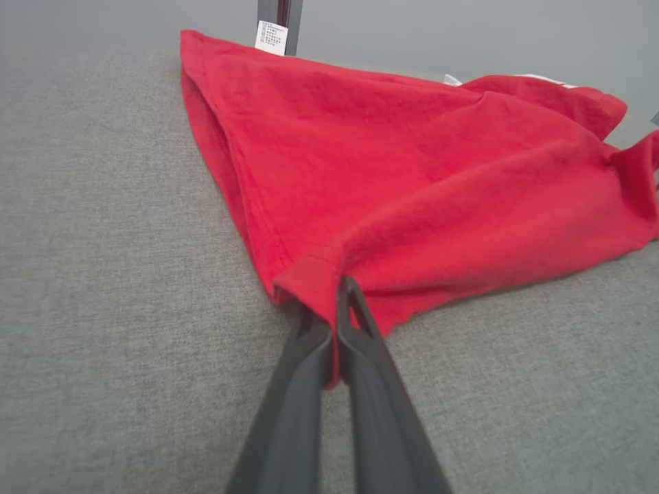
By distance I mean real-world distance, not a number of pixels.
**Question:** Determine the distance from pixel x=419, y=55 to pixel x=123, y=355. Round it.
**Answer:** 69 cm

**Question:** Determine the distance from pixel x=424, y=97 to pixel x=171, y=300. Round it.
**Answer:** 19 cm

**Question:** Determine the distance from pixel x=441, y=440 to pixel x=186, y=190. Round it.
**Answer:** 16 cm

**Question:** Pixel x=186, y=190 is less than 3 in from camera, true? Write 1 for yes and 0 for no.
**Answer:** 0

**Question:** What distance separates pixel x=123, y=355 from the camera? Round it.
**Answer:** 12 cm

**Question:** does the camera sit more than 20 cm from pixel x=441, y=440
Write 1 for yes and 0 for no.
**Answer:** 0

